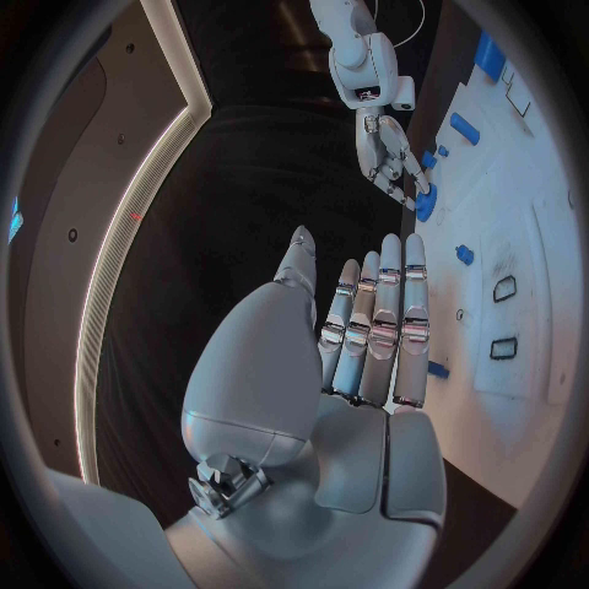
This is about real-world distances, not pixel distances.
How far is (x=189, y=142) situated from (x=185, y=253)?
2.524ft

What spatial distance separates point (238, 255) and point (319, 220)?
384 mm

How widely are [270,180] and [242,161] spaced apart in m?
0.23

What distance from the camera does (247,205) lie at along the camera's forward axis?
74.6 centimetres

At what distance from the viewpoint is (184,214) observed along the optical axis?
0.78m

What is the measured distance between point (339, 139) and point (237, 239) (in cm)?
70.0

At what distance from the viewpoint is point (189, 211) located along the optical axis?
78.2 cm

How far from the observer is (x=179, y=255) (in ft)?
2.46

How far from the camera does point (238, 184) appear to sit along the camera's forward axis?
0.77 meters

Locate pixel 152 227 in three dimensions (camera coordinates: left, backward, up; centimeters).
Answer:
(93.3, -80.2, 34.6)

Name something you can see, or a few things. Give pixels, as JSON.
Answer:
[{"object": "board", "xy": [515, 246]}]

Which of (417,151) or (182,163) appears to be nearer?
(417,151)

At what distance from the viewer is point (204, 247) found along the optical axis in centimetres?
74.0

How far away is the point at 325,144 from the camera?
2.455 ft

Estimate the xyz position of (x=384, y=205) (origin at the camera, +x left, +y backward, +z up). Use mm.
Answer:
(-415, -677, 336)

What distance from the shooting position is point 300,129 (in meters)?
0.78

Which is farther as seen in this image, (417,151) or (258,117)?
(258,117)
